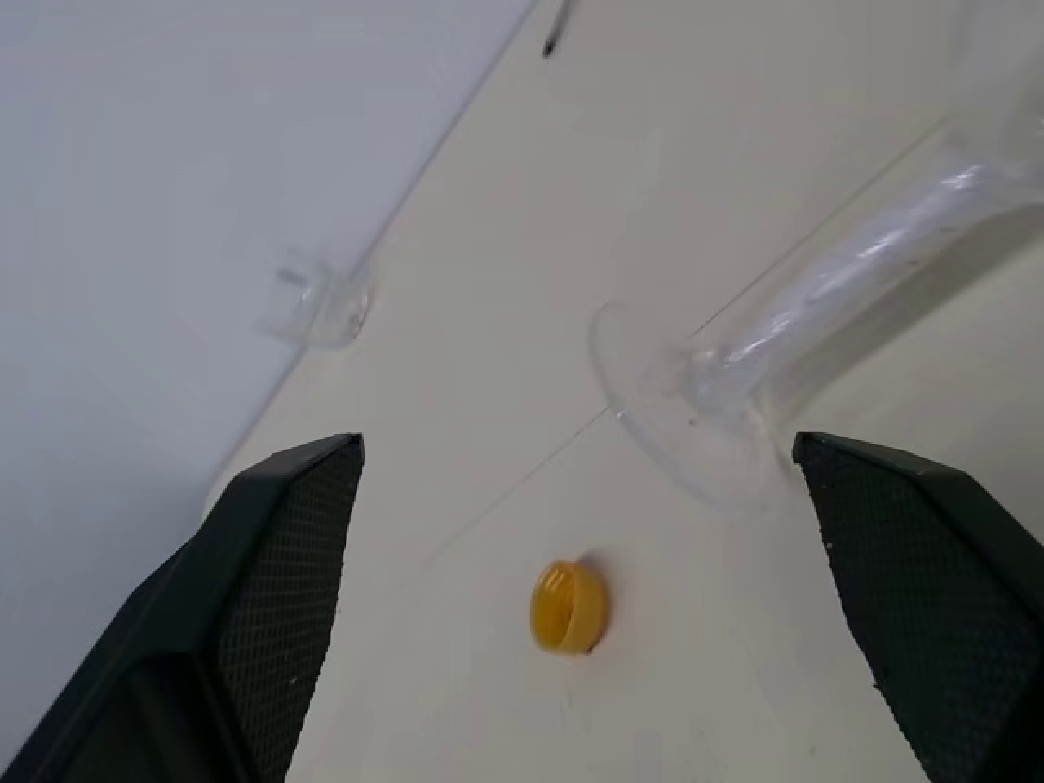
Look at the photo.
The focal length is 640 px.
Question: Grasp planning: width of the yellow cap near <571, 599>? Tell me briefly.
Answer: About 2.8 centimeters, judging by the image.

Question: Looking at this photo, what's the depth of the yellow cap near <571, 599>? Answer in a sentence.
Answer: Its depth is about 23.0 centimeters.

